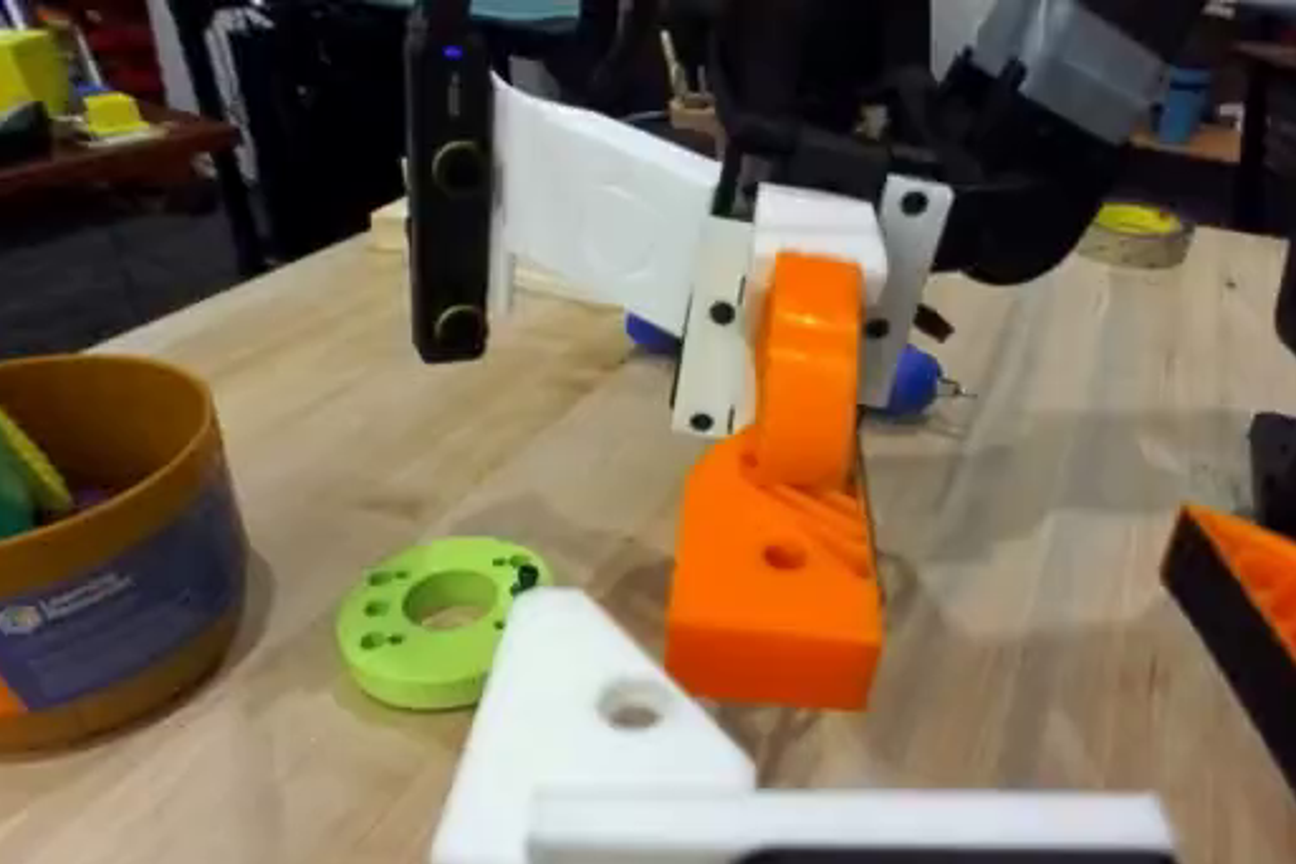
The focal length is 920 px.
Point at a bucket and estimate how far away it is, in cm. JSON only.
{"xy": [99, 582], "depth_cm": 30.4}
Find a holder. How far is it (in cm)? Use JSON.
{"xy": [579, 733], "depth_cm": 12.4}
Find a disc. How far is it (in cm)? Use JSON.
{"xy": [440, 620], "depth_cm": 39.1}
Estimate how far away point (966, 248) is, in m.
0.326
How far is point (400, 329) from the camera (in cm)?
63.1
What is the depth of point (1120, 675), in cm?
38.6
